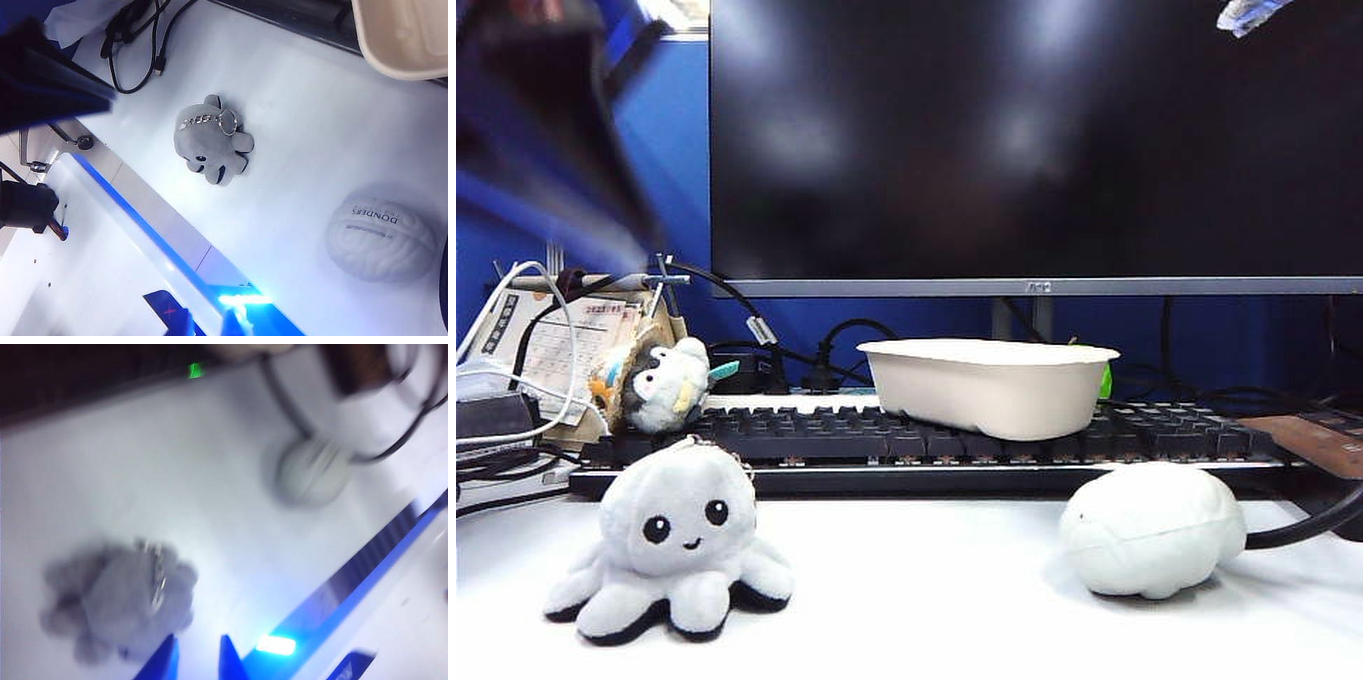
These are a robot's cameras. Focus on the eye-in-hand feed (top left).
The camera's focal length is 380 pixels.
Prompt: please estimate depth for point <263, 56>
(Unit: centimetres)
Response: About 38.8 centimetres

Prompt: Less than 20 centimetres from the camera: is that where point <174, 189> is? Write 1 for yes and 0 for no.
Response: 0

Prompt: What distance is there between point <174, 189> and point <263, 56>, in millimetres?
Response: About 175 millimetres

